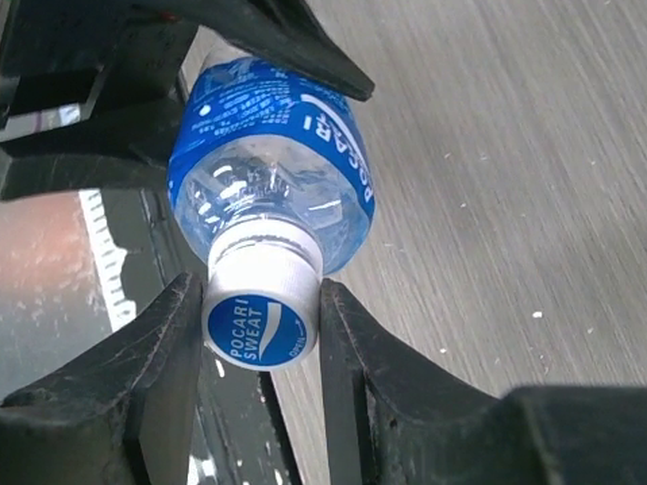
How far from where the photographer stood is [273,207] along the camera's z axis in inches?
6.25

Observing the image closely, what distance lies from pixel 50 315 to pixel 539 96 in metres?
0.447

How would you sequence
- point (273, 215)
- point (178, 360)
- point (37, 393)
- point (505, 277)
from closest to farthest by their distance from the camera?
point (37, 393) → point (178, 360) → point (273, 215) → point (505, 277)

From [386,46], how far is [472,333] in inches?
7.98

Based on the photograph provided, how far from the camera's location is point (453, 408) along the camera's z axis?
74 mm

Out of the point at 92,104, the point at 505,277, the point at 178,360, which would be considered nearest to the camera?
the point at 178,360

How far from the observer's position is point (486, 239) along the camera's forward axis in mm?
381

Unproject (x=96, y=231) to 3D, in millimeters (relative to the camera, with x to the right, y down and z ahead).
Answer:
(-203, -10, 506)

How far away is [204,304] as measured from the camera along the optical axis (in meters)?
0.132

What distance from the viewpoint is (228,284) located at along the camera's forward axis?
131mm

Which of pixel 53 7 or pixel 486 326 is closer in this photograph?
pixel 53 7

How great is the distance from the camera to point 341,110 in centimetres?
20.3

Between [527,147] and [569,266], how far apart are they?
7.7cm

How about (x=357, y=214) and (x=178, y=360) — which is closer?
(x=178, y=360)

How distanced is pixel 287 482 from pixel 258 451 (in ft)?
0.099

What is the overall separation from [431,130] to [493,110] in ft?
0.134

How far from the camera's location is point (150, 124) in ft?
0.773

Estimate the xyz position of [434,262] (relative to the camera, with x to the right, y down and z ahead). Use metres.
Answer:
(0.072, 0.013, 0.393)

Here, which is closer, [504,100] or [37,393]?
[37,393]

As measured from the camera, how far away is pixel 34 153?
0.623ft

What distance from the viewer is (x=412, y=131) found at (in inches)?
15.81

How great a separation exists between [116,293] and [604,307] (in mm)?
369

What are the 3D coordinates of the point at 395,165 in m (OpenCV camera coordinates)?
(0.048, -0.053, 0.405)
